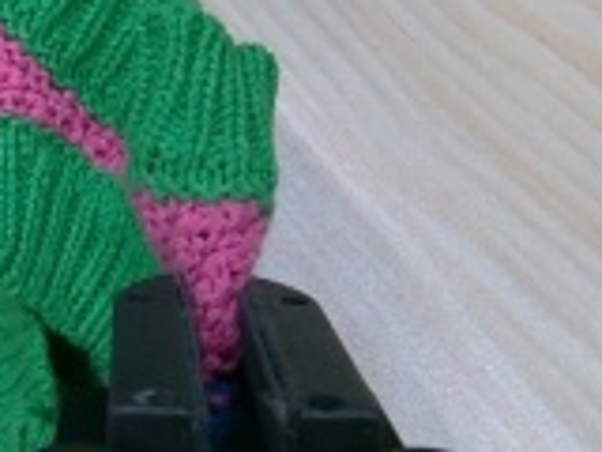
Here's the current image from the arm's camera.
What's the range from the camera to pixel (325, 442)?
approx. 7.4 centimeters
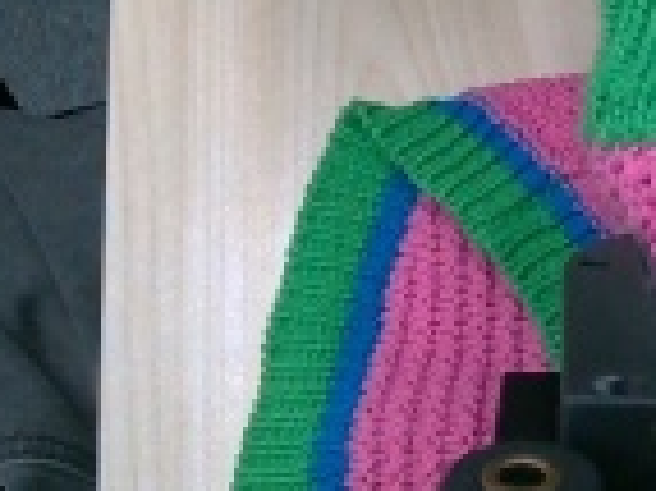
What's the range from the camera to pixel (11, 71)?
approx. 125.0 centimeters
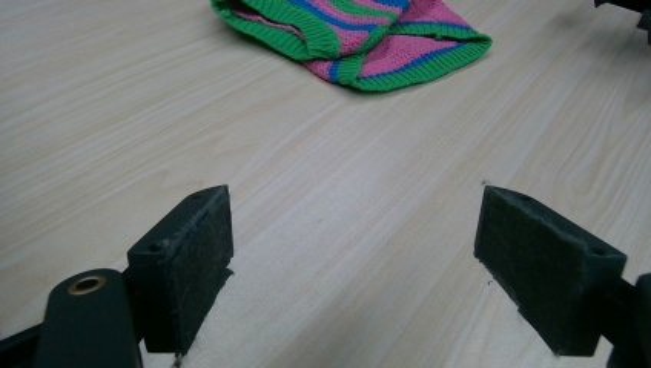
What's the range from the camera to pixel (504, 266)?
approx. 8.7 centimeters
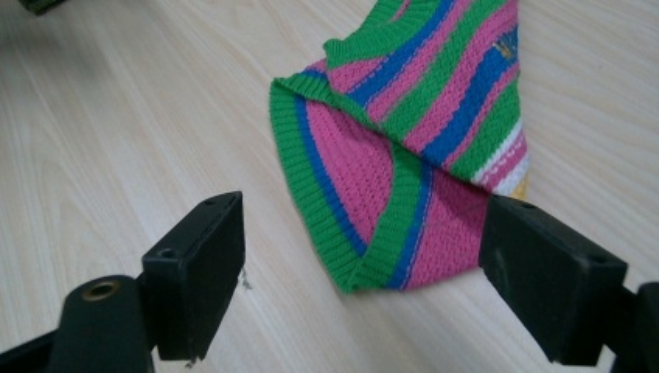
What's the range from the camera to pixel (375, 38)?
approx. 21.2 centimeters
